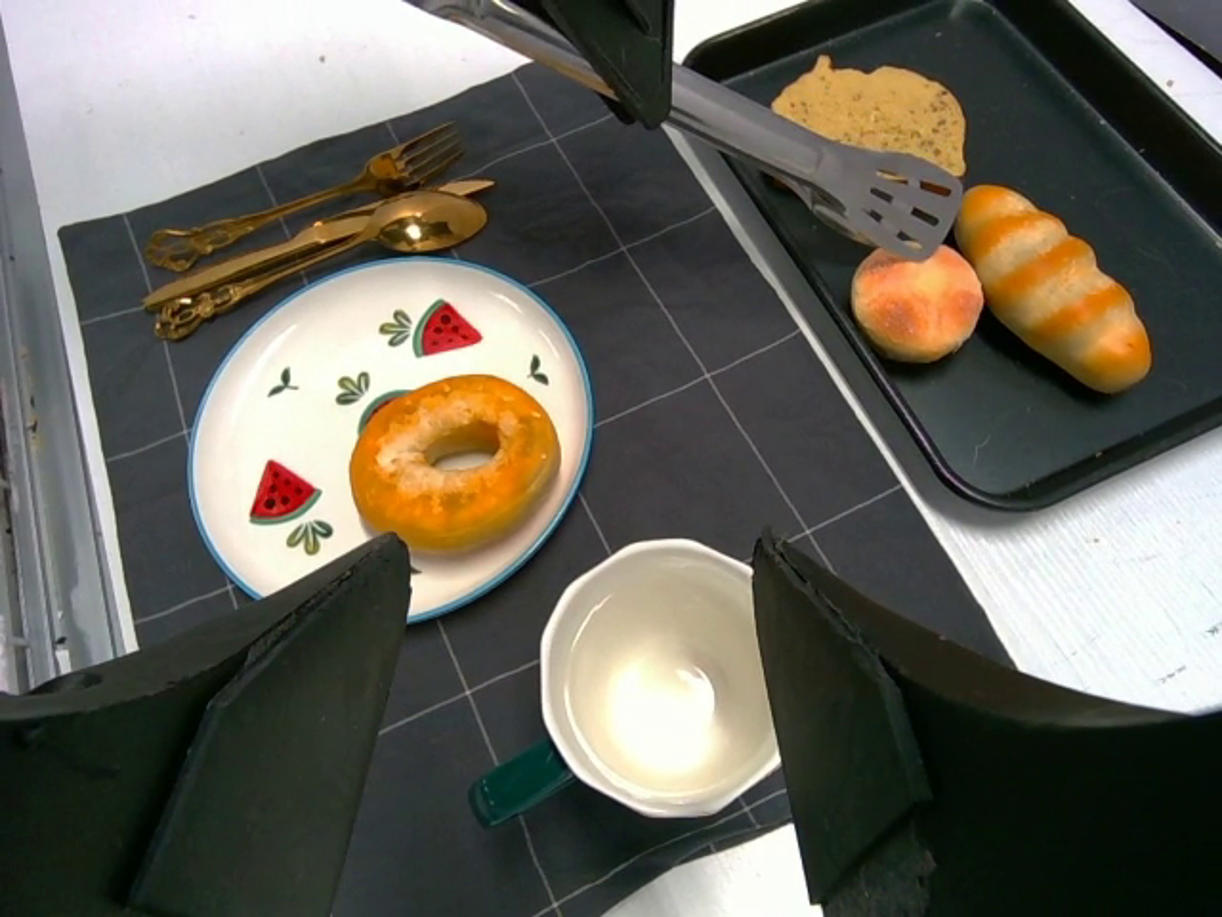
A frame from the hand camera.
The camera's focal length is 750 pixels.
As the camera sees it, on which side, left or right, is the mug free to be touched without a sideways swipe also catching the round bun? Left.
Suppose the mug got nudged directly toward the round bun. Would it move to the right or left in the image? Right.
